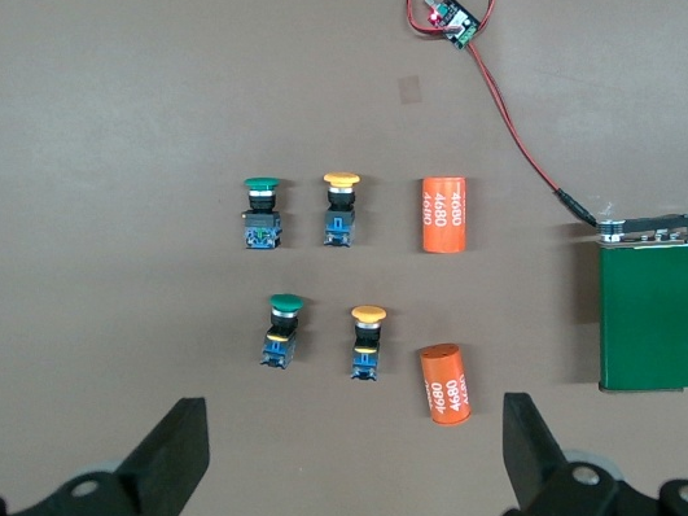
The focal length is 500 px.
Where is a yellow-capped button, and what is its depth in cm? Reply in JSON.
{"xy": [367, 314], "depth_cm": 56.1}
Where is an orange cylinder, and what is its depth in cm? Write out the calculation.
Location: (442, 363)
Edges: (438, 345), (452, 425)
Apparent span = sqrt((452 - 438)^2 + (425 - 345)^2) = 81 px
Actual span: about 8.6 cm
Depth = focal length * actual span / apparent span = 500 * 8.6 / 81 = 53.1 cm
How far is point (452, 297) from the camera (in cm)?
58.2
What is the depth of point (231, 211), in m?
0.582
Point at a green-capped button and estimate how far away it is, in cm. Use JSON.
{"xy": [286, 302], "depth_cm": 56.7}
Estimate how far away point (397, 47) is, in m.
0.554
